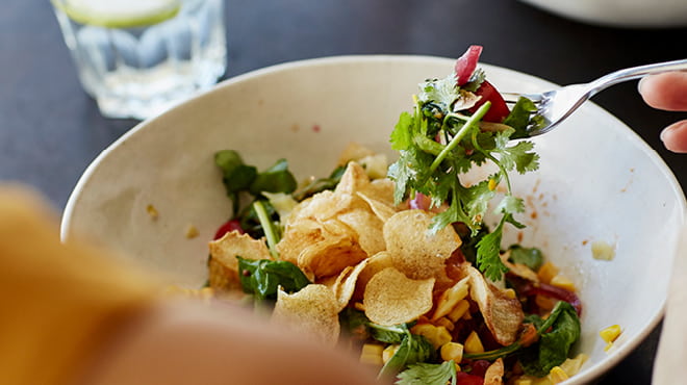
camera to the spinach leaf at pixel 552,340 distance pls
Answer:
18.8 in
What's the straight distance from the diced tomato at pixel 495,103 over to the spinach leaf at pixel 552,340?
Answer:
3.9 in
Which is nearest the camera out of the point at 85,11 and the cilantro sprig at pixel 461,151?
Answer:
The cilantro sprig at pixel 461,151
